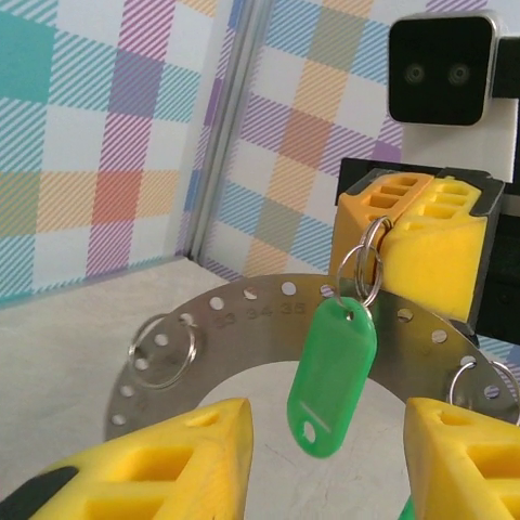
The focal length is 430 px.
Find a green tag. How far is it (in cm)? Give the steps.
Position in the image: (338, 352)
Edge pixels: (299, 366), (362, 387)
Size in pixels = √((362 - 299)² + (387 - 366)²) = 66 px
Real size ≈ 1.7 cm
Depth = focal length · real size / size in pixels = 430 · 1.7 / 66 = 11.1 cm
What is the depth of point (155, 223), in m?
0.80
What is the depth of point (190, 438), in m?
0.07
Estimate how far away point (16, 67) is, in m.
0.48
